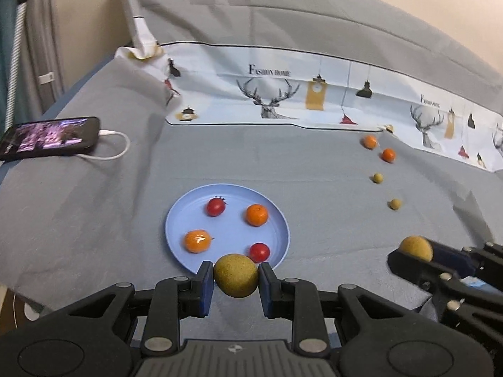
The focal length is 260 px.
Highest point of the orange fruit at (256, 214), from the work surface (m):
0.033
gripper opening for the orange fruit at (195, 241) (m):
0.041
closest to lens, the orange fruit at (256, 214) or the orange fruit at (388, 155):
orange fruit at (256, 214)
